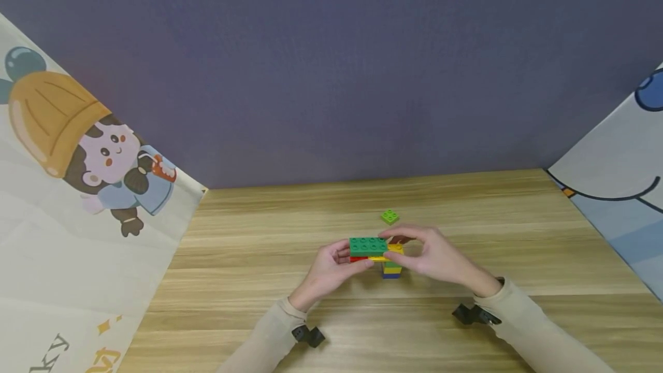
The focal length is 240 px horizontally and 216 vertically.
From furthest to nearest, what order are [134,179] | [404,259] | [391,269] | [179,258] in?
[179,258], [134,179], [391,269], [404,259]

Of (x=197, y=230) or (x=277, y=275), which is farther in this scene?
(x=197, y=230)

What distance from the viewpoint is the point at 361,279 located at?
0.520 metres

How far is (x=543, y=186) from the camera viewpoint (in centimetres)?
64.0

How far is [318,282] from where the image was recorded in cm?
39.4

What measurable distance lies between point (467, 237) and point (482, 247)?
1.40 inches

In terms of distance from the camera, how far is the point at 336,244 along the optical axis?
0.444m

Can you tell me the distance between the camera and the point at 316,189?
2.310 ft

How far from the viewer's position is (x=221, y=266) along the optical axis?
57.7 centimetres

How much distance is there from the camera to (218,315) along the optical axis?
501 mm

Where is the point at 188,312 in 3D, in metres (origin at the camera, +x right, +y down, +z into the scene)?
(-0.295, 0.294, 0.509)

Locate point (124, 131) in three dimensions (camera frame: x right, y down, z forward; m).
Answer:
(-0.442, -0.133, 0.524)

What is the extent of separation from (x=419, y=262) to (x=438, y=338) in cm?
18.9

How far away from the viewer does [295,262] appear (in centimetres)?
57.0

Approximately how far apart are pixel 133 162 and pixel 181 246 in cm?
25.9

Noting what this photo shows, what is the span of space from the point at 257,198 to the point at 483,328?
0.614 metres

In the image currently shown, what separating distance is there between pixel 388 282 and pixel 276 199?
0.386 m

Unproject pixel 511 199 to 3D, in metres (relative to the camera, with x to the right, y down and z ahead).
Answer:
(0.466, 0.036, 0.618)

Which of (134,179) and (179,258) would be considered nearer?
(134,179)

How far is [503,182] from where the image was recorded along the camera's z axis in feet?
2.125

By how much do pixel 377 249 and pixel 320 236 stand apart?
0.219 meters

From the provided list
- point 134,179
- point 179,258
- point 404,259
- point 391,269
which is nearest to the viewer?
point 404,259

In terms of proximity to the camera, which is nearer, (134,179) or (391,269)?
(391,269)
